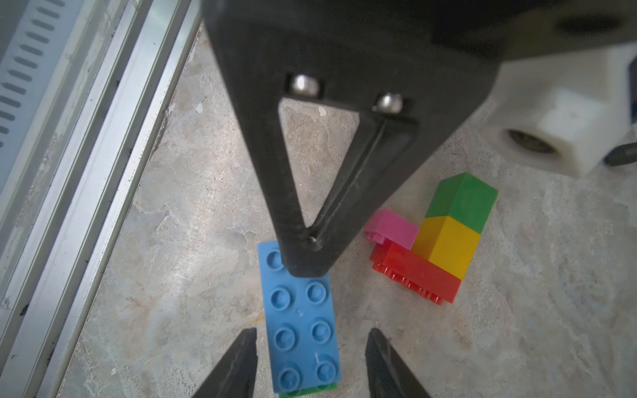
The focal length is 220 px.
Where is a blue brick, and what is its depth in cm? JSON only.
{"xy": [300, 317], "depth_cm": 9.7}
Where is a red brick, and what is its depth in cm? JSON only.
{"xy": [413, 275], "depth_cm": 17.8}
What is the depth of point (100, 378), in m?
0.178
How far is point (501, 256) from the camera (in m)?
0.225
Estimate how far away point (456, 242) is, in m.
0.178
